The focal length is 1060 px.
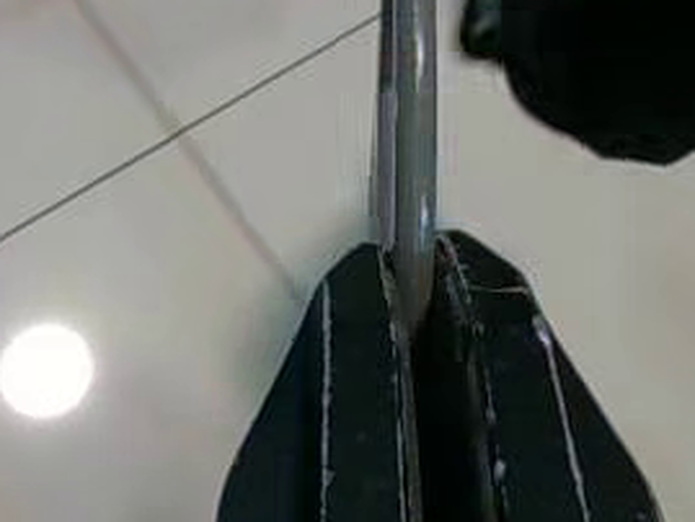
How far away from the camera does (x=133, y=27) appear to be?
92.5cm

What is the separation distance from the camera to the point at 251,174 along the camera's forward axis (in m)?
0.930

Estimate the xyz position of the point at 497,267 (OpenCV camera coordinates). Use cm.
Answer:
(1.3, 0.0, 9.1)

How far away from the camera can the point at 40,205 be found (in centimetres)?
86.0

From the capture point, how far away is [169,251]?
888 mm

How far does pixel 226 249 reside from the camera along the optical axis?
2.968 ft

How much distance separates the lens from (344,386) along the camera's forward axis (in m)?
0.078

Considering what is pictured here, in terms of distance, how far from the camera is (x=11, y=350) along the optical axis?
32.68 inches

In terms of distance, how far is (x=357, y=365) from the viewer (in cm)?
7.9

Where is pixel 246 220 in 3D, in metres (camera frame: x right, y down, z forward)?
(-0.090, -0.036, 0.918)

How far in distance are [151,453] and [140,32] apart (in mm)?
367

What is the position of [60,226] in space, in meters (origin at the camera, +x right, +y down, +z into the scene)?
(-0.238, -0.030, 0.862)

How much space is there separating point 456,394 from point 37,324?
803mm

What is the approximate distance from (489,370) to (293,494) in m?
0.018

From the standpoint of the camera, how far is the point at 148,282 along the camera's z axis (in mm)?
876

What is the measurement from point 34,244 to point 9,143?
0.291 feet
